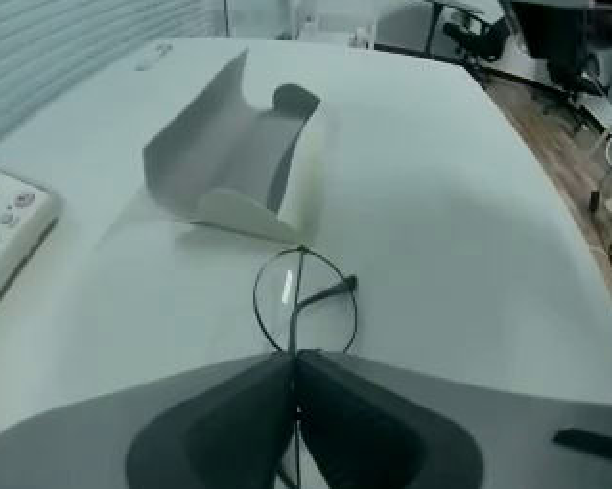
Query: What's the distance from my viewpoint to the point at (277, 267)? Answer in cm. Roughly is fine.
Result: 16 centimeters.
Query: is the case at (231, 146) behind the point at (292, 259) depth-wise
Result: Yes.
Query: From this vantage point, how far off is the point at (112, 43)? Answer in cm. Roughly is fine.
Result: 38 centimeters.
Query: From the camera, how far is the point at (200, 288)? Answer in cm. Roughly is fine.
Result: 15 centimeters.
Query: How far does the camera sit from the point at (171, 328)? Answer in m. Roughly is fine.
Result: 0.13 meters.
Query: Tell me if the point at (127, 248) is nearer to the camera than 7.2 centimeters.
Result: No.
